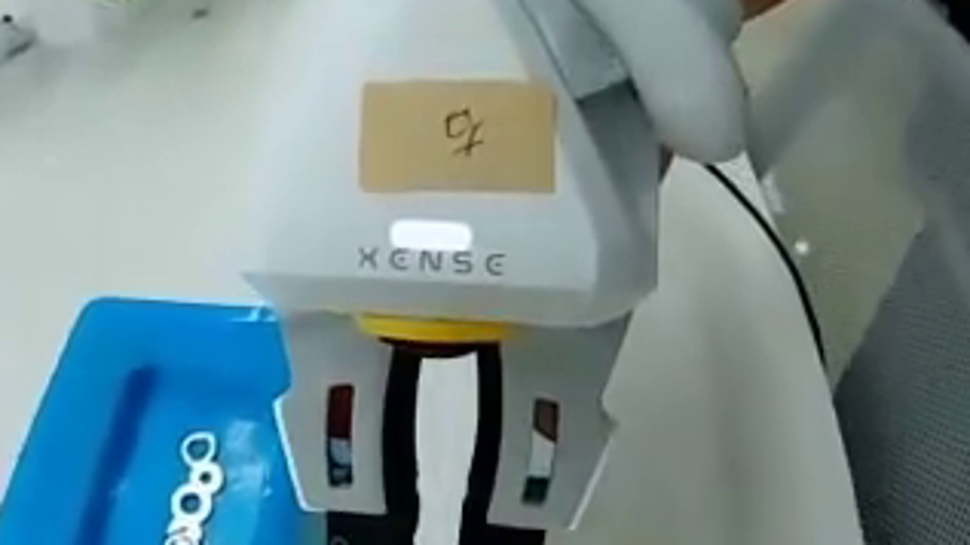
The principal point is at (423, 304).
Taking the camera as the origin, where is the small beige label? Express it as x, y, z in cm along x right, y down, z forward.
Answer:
(0.0, -2.0, 8.2)
